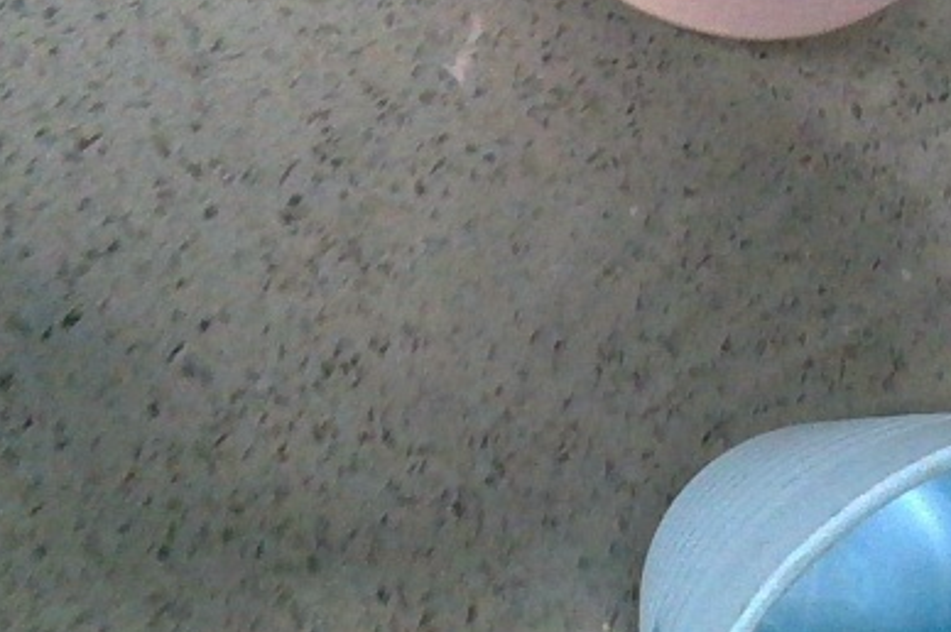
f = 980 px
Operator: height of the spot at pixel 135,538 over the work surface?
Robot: Its height is 0.0 cm.
